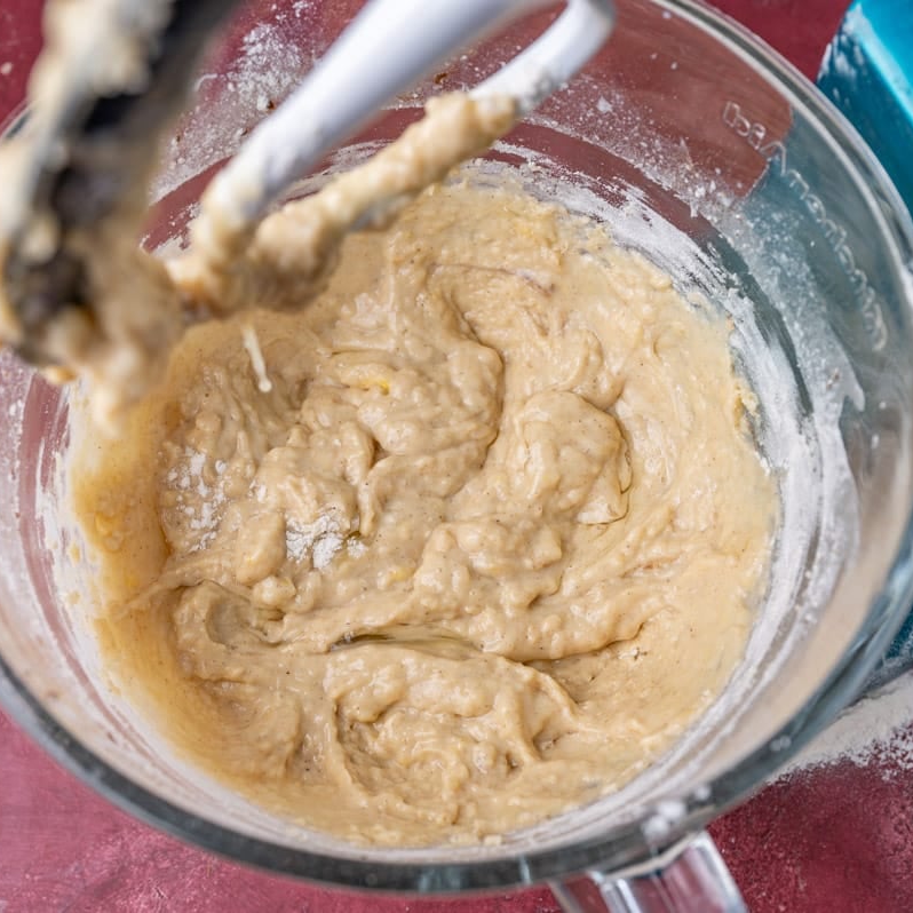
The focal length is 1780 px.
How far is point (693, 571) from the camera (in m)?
0.418
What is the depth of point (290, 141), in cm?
32.2
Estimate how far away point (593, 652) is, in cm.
42.6
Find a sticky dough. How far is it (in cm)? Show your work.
Position in the image: (433, 528)
Edges: (113, 675), (739, 384)
Size in pixels = sqrt((739 - 113)^2 + (675 - 384)^2) = 690 px
Physical size ≈ 16.5 cm
Distance = focal length * physical size / size in pixels = 1780 * 16.5 / 690 = 42.6 cm
